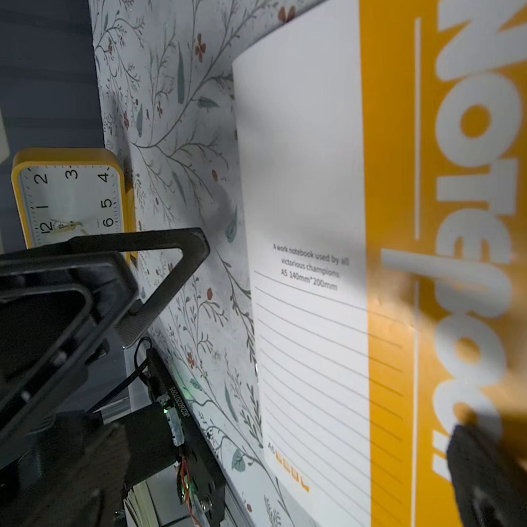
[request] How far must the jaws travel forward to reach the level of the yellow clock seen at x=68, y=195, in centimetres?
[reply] 27.4 cm ahead.
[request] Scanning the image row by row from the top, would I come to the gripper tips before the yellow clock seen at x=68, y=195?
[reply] No.
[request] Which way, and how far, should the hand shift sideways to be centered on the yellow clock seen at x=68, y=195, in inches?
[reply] Roughly 9.2 in left.
